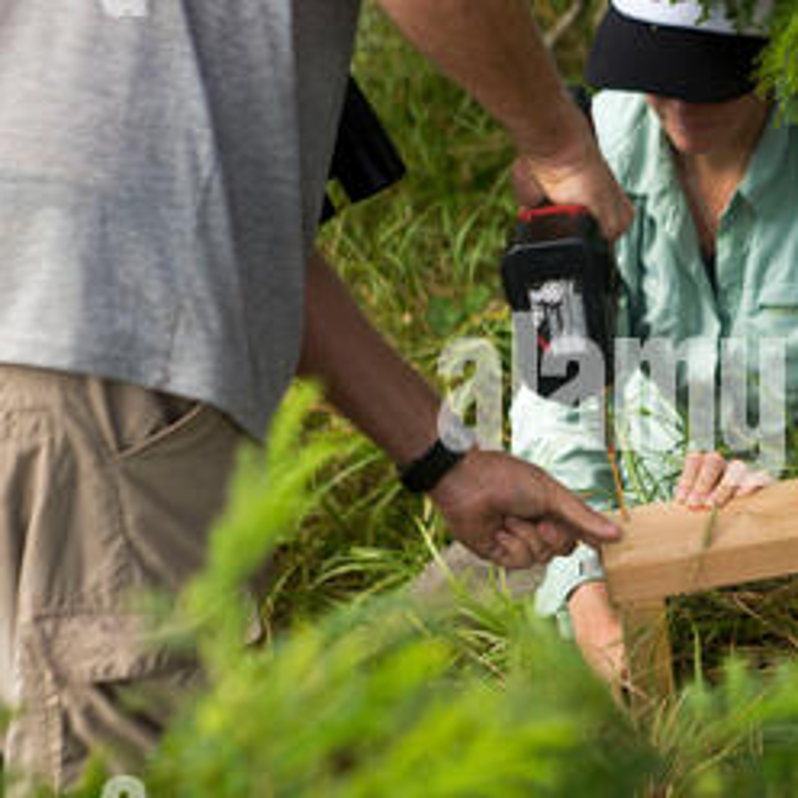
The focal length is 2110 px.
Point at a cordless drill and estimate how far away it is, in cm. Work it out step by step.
Pixel: (564, 310)
Endpoints: (545, 207), (622, 513)
Apparent size = sqrt((622 - 545)**2 + (513 - 207)**2) = 316 px
Actual size ~ 35.3 cm
Depth = focal length * actual size / apparent size = 2110 * 35.3 / 316 = 235.7 cm
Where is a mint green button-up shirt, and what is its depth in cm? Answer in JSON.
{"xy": [796, 281], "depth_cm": 274.2}
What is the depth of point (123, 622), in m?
1.988
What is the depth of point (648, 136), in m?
2.763
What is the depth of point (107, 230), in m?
1.934
